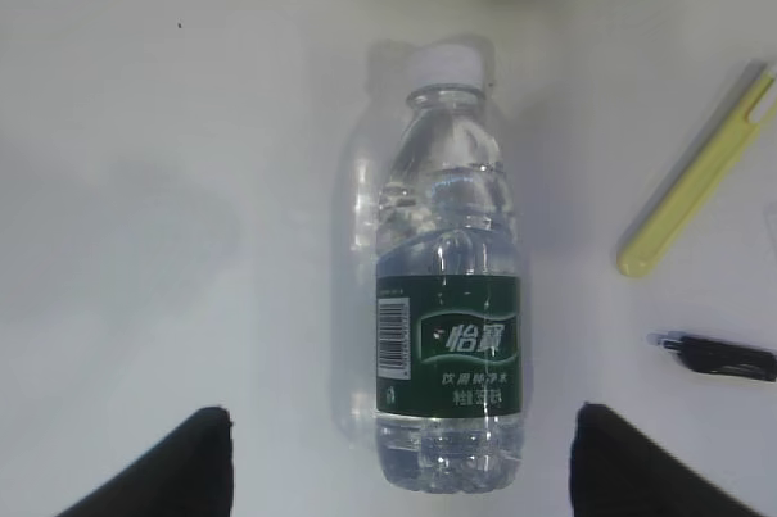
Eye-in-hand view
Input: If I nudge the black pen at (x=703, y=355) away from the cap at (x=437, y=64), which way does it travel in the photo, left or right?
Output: Right.
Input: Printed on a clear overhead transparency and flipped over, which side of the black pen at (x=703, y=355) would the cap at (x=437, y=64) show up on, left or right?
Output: Right.
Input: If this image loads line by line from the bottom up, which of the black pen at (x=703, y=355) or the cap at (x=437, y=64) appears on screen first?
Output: The black pen.
